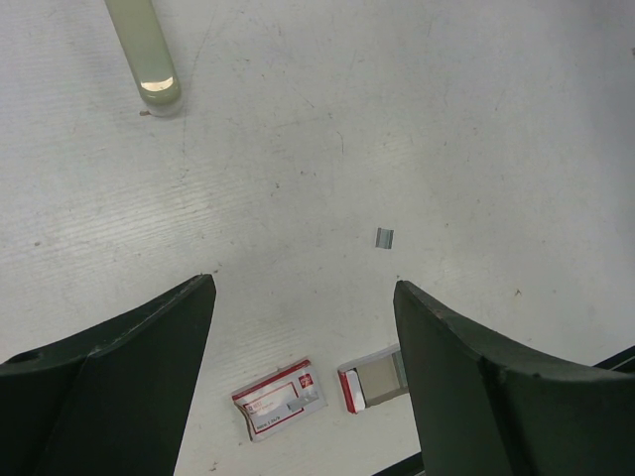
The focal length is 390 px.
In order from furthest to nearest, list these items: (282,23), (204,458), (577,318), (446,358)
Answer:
(577,318), (282,23), (204,458), (446,358)

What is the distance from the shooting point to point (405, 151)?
1.163 ft

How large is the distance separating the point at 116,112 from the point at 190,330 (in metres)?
0.234

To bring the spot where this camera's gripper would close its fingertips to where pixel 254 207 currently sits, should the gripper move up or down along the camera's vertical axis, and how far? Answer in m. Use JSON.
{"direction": "up", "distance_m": 0.045}

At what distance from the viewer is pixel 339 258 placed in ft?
1.101

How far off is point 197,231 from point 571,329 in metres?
0.387

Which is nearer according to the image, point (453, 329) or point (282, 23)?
point (453, 329)

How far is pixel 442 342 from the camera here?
0.091m

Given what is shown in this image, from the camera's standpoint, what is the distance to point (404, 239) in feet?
1.158

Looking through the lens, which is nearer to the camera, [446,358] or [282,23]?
[446,358]

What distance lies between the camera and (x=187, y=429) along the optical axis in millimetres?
300

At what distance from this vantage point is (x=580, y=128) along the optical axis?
412mm

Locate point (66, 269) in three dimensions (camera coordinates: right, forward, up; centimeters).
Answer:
(-17.9, 27.9, -1.9)

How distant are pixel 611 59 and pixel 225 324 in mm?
493

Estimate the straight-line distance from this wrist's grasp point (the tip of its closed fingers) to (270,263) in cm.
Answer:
17.3

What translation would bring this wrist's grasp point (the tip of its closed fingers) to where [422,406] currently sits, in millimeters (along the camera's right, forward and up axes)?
(35, -41, -28)

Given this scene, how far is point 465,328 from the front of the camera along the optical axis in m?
0.094

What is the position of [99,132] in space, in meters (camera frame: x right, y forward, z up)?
(-0.159, 0.286, 0.081)

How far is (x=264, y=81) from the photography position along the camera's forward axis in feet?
1.050

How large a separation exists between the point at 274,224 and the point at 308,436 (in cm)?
18.0

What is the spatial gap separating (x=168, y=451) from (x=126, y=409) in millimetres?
32

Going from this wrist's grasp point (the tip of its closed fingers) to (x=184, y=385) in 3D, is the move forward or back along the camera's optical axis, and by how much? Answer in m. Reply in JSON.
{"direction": "back", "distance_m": 0.030}

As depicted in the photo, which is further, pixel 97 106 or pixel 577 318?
pixel 577 318

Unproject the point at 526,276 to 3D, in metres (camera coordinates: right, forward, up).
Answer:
(0.212, 0.390, -0.034)

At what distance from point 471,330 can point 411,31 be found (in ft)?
1.135

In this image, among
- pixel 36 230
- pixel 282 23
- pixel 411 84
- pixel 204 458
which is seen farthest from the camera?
pixel 411 84

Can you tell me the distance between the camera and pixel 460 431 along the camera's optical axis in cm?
7.9
